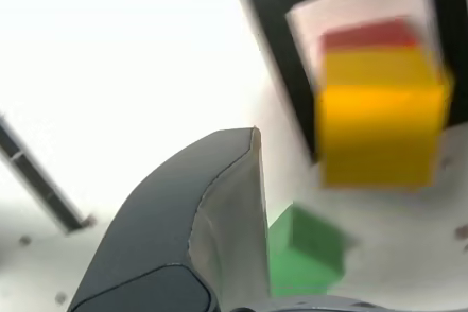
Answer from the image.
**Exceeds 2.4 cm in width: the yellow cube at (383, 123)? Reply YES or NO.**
YES

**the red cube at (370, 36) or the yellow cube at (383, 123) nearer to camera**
the yellow cube

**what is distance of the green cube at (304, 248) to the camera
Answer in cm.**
~23.7 cm

